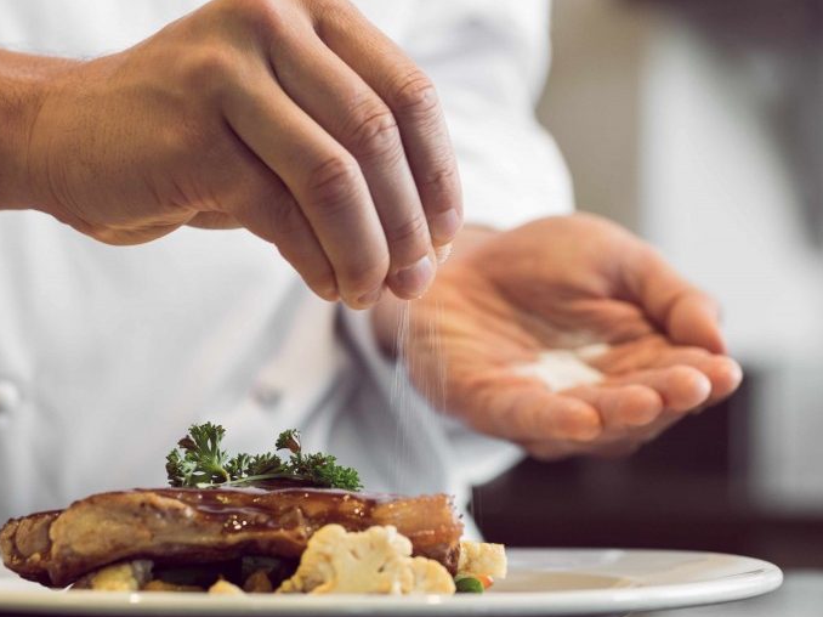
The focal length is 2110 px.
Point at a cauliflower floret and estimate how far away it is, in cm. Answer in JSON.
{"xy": [364, 565], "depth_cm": 59.3}
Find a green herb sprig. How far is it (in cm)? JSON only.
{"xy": [251, 469], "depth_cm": 67.7}
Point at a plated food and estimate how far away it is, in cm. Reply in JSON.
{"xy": [250, 532], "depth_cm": 61.4}
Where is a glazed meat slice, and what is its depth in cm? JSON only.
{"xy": [213, 528], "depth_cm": 61.2}
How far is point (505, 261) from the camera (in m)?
0.973
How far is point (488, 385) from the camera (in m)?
0.893
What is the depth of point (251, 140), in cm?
61.0
